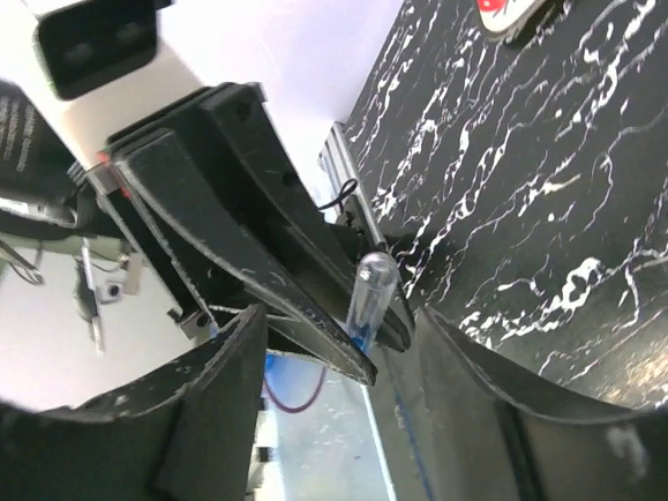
Which is the closer of the two, the spot at pixel (509,107) or the spot at pixel (298,80)? -> spot at pixel (509,107)
Guess how far the spot at pixel (180,166) is from the lens. Report lengths in mm. Digits only. -> 162
From where this photo was taken, how far away is the spot at pixel (276,39), in mm? Digits only. -> 722
At what distance from the camera does the spot at pixel (382,211) appear, in mm? Digits only. -> 632
Depth reading at the spot at pixel (220,218), in mm? Digits only. -> 168
If you measured straight from the spot at pixel (298,80) to the spot at pixel (180,166) with a ruler, what would you get, in mm? Digits only. -> 665
How far from the camera would you say the spot at pixel (346,442) is, in mm? Digits only. -> 603
